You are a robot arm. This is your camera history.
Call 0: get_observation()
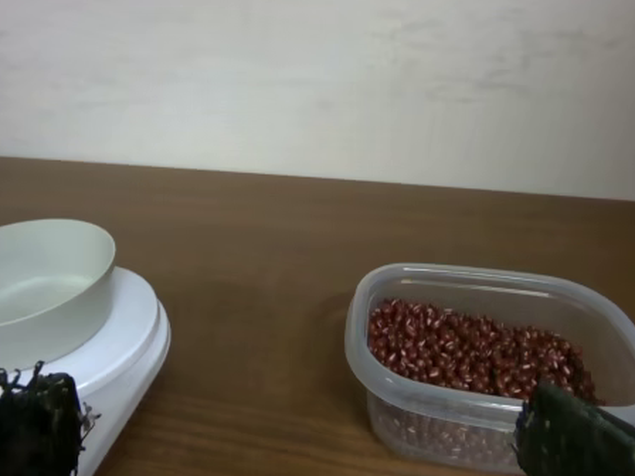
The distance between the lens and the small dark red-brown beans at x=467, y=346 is 0.28 m.
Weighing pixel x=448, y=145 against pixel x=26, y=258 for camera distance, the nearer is pixel x=26, y=258.
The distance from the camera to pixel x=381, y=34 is 0.53 m.
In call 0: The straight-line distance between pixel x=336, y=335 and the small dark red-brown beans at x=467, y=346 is 0.11 m.
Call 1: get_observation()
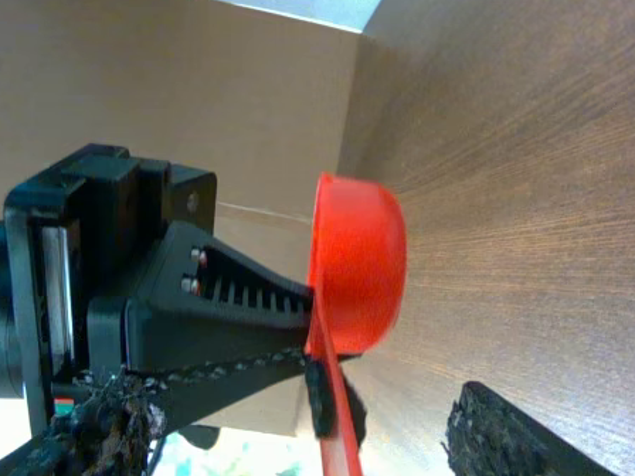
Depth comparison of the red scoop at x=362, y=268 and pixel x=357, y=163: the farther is pixel x=357, y=163.
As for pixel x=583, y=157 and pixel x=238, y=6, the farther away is pixel x=238, y=6.
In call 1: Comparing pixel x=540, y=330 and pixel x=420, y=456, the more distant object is pixel x=420, y=456.
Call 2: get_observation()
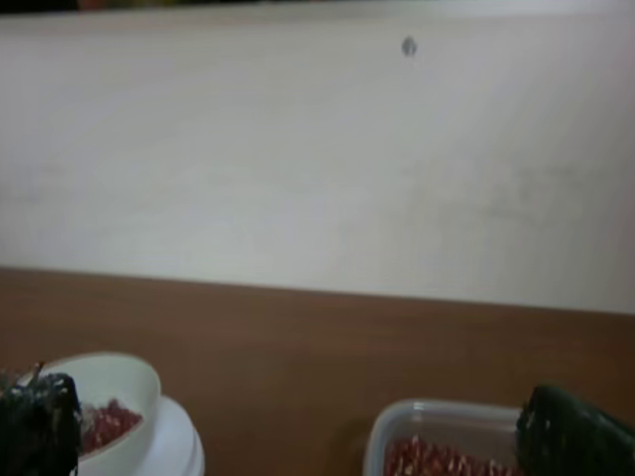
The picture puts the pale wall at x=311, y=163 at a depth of 0.62 m.
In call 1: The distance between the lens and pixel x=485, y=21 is 0.42 m.
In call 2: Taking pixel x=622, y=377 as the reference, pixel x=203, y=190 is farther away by 0.17 m.
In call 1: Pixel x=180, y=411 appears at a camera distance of 0.14 m.
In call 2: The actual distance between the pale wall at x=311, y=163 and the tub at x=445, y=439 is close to 0.39 m.
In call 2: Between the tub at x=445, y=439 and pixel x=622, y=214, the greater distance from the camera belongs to pixel x=622, y=214.
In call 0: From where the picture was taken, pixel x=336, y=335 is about 0.36 m away.
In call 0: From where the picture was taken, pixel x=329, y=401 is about 0.31 m away.
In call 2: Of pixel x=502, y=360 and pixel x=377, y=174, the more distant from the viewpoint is pixel x=377, y=174.
